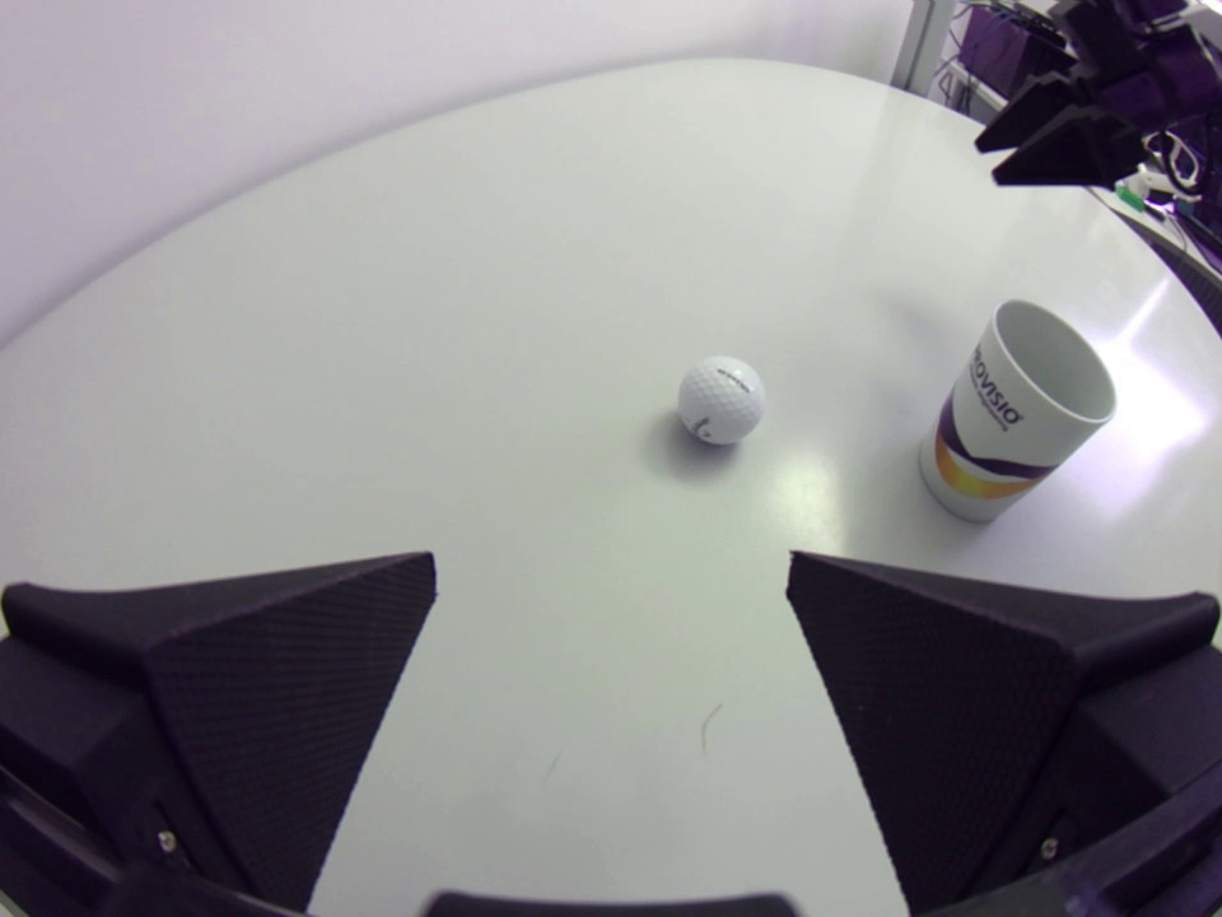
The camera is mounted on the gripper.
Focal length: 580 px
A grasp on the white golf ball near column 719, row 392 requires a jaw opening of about 4.2 cm.
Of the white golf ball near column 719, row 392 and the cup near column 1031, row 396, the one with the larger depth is the white golf ball.
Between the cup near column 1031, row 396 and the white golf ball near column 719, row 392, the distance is 14.6 cm.
